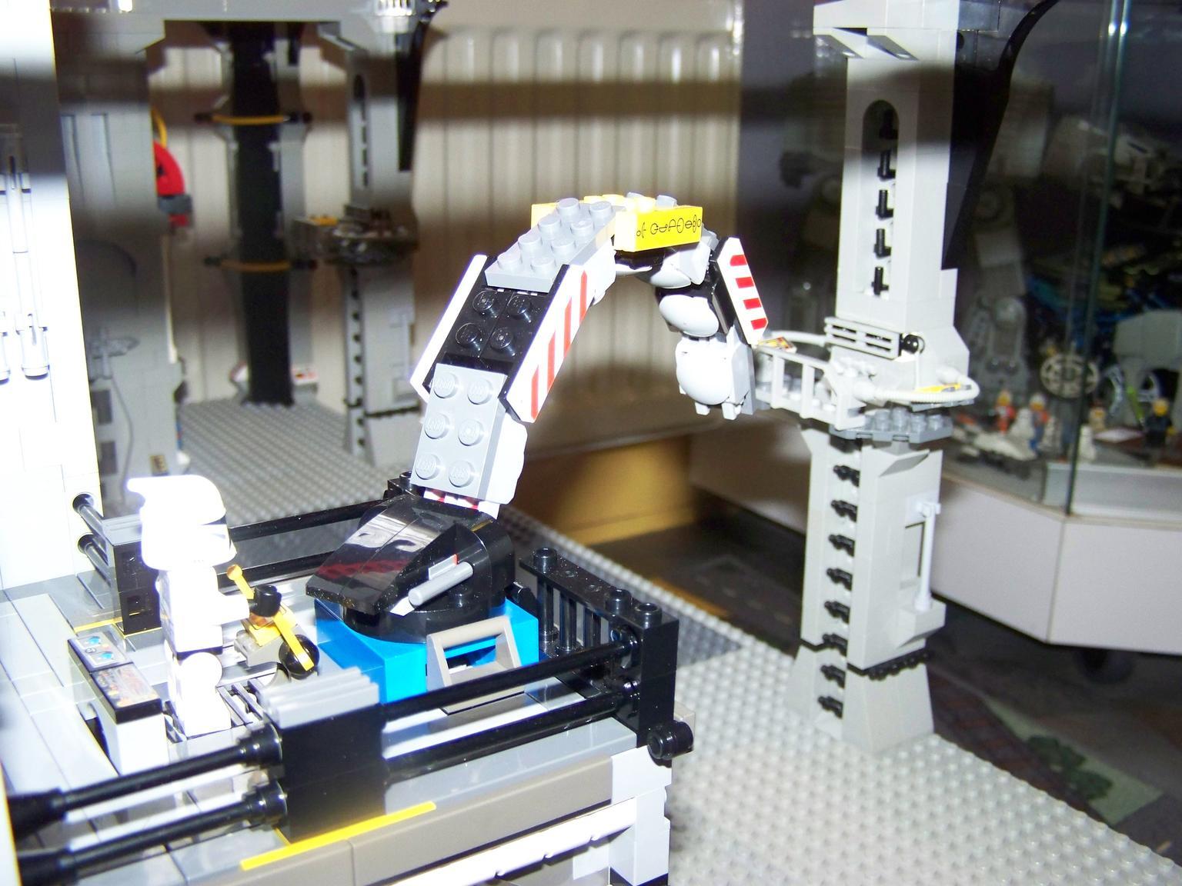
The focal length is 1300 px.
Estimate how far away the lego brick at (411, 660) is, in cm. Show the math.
Opposite edges: (317, 646), (538, 645)
Real size ≈ 4.4 cm
Apparent size = √((538 − 317)² + (646 − 645)²) = 221 px
Depth = focal length × real size / apparent size = 1300 × 4.4 / 221 = 25.9 cm
